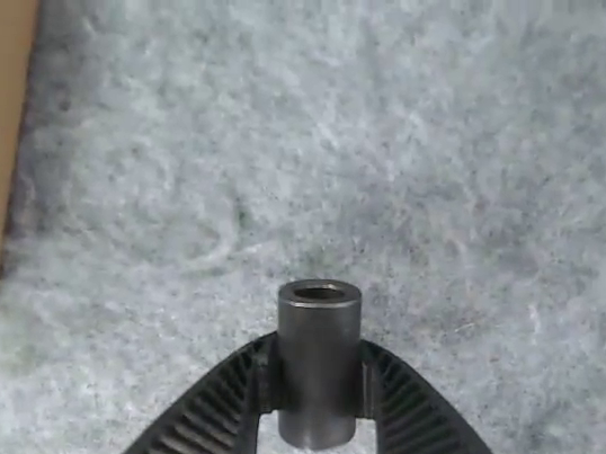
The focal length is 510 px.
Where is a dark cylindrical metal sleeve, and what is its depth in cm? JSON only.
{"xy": [319, 310], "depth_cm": 10.9}
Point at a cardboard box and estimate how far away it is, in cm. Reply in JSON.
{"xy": [6, 19], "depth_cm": 11.1}
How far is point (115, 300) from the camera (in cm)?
13.4
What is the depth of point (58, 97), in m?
0.123
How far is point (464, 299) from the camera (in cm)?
13.5
